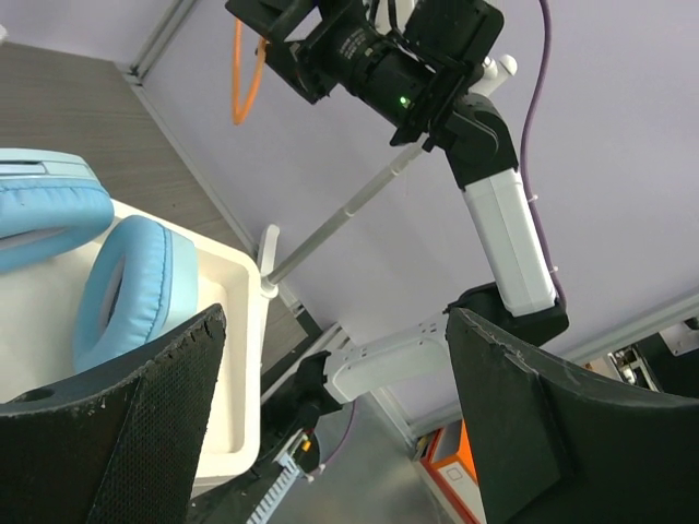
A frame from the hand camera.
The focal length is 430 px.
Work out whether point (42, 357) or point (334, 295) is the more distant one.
Point (334, 295) is further.
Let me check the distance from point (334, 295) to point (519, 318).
They're about 20.9 inches apart.
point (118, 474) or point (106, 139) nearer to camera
Point (118, 474) is nearer the lens.
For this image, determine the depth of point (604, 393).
It's about 2.9 inches away.
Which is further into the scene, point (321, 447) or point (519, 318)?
Point (321, 447) is deeper.
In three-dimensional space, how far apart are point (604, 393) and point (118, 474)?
Best guess: 3.5 inches.
